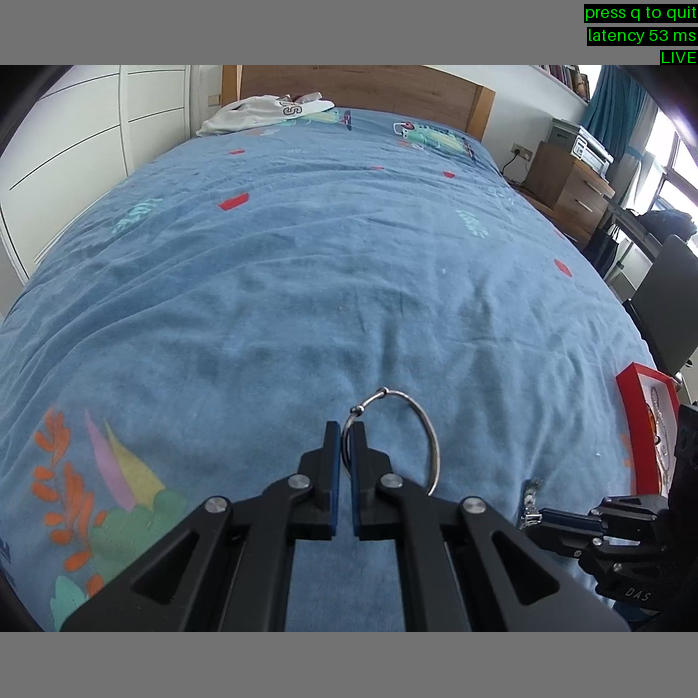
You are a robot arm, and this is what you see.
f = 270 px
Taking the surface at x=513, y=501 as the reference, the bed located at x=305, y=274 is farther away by 3.1 in.
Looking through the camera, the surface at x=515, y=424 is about 6.3 in away.
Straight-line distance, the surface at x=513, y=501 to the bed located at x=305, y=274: 9.0 in.
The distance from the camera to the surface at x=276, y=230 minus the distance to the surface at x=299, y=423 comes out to 3.6 in.
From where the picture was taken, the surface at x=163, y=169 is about 16.7 in away.
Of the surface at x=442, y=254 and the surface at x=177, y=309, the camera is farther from the surface at x=442, y=254.
